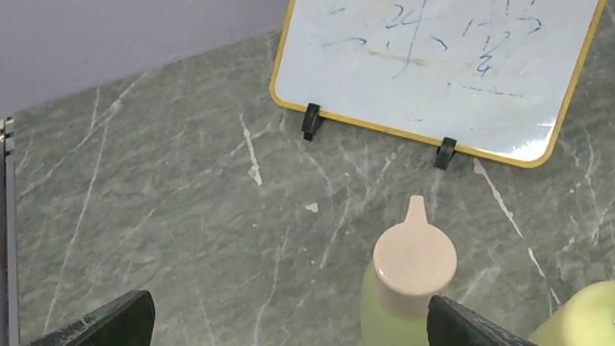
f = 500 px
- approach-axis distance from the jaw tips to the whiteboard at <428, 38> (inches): 15.7
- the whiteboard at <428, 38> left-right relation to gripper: right
